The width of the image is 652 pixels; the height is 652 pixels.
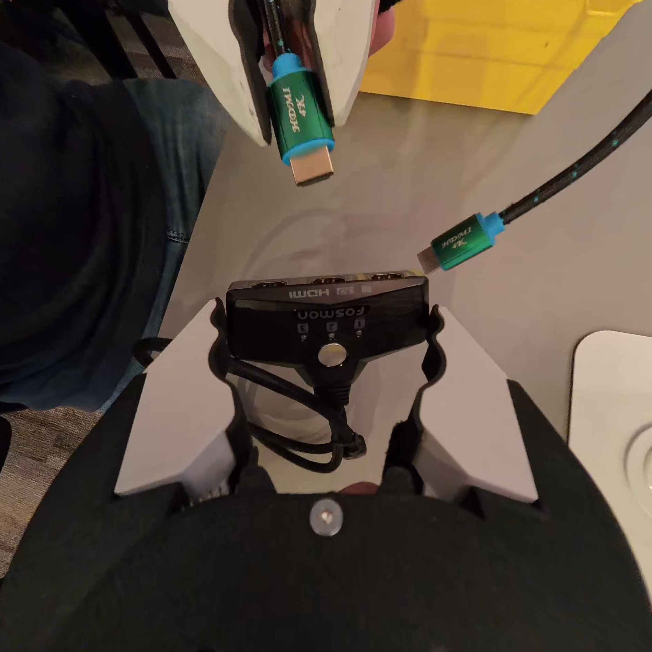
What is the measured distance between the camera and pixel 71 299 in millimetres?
272

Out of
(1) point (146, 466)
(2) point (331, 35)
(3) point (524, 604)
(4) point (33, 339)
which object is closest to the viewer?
(3) point (524, 604)

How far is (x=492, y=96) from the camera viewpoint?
287 millimetres

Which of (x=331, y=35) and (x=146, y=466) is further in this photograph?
(x=331, y=35)

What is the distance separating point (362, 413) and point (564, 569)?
0.731ft

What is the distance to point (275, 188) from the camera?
0.315 m

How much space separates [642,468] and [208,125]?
0.573 m

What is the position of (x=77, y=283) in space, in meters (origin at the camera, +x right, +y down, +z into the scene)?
(-0.246, -0.042, 0.274)

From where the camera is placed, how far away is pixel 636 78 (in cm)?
29.7

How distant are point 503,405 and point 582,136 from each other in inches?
14.93

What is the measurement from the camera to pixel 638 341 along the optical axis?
250 millimetres

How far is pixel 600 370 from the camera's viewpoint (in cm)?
25.0

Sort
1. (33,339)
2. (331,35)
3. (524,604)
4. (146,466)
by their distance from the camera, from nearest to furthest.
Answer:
(524,604), (146,466), (331,35), (33,339)

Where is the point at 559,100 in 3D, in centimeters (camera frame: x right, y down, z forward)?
(25.3, -24.4, 30.1)

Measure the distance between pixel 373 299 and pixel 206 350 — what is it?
0.073 metres

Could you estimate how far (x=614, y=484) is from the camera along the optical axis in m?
0.234

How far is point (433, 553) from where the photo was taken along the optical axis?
4.5 centimetres

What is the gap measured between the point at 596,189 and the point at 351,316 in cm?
33.3

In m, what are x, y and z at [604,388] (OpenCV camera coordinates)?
(0.248, 0.056, 0.247)

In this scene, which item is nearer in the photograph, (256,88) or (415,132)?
(256,88)

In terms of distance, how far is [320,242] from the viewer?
0.299 metres

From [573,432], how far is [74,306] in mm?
486

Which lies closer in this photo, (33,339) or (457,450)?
(457,450)
